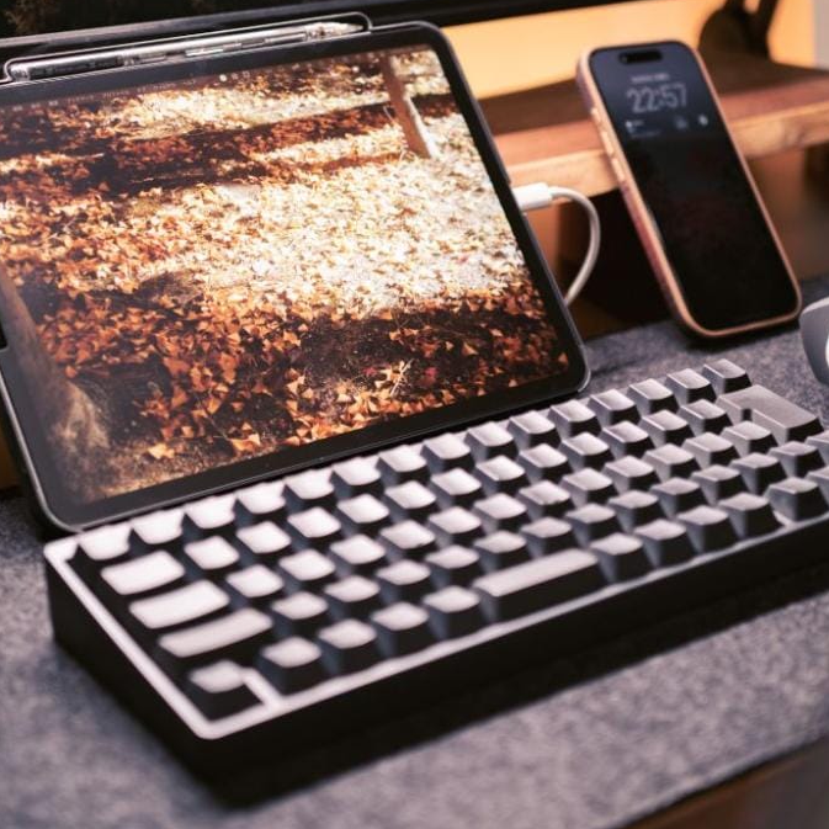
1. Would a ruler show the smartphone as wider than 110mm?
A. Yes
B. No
B. No
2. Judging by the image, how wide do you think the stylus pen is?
8mm.
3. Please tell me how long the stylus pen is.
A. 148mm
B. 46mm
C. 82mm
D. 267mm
A. 148mm
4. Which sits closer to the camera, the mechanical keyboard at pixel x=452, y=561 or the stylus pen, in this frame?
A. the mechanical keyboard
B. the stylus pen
A. the mechanical keyboard
